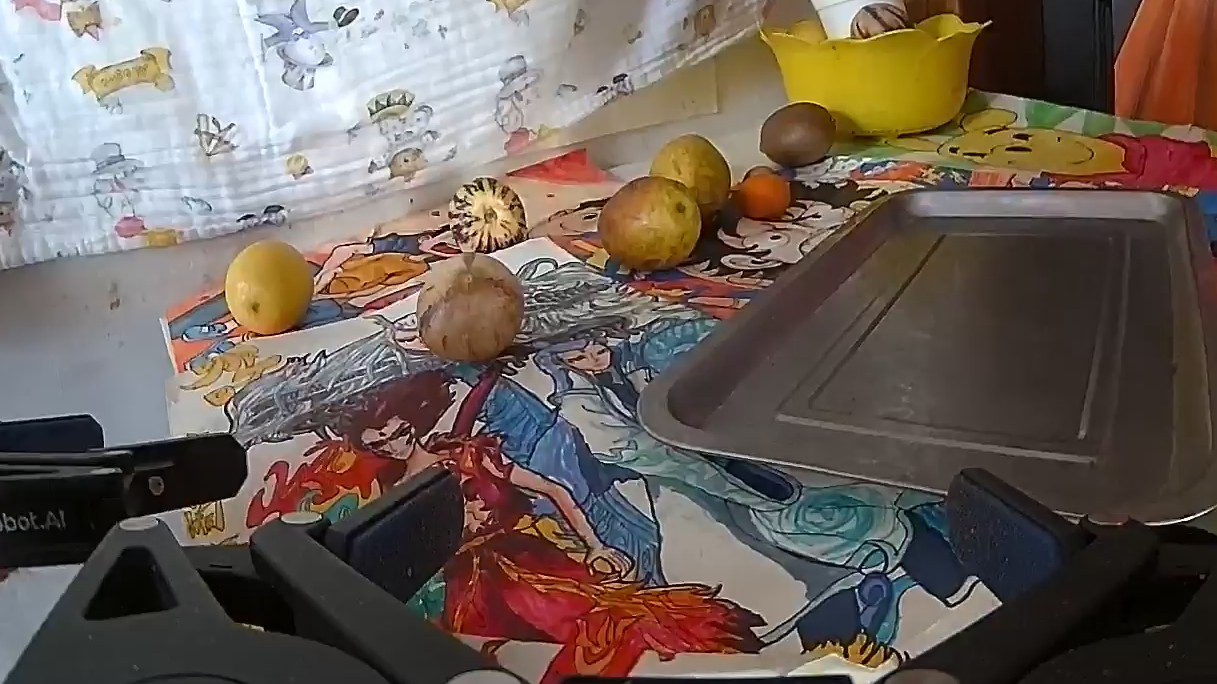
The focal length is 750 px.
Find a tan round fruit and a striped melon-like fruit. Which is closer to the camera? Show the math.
Tan round fruit: at (469, 315), depth ≈ 31.3 cm
Striped melon-like fruit: at (487, 215), depth ≈ 45.0 cm
Compare the depths: 31.3 < 45.0
Answer: tan round fruit
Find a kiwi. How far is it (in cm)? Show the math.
Location: (797, 133)
Opposite edges: (760, 148), (835, 123)
Apparent size = √((835 - 760)² + (148 - 123)²) = 79 px
Actual size ≈ 6.4 cm
Depth = focal length · actual size / apparent size = 750 · 6.4 / 79 = 60.8 cm
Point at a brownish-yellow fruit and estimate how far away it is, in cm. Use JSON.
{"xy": [649, 223], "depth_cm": 39.1}
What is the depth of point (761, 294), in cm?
34.1
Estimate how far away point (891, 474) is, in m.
0.21
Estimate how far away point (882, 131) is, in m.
0.63
